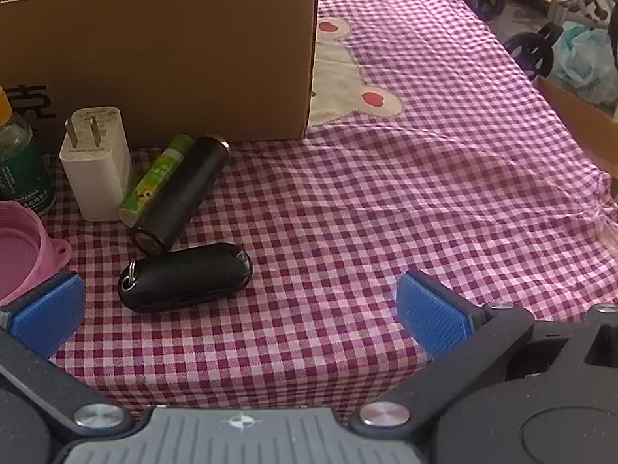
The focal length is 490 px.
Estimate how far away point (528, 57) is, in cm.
106.6
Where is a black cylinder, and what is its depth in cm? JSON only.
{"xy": [184, 196], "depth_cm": 25.0}
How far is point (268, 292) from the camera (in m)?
0.226
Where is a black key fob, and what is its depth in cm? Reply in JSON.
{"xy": [184, 276], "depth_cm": 21.8}
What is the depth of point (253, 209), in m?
0.263
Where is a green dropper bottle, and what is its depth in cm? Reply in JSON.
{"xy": [8, 144], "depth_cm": 22.8}
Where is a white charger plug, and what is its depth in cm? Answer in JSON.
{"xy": [96, 163], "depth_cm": 23.2}
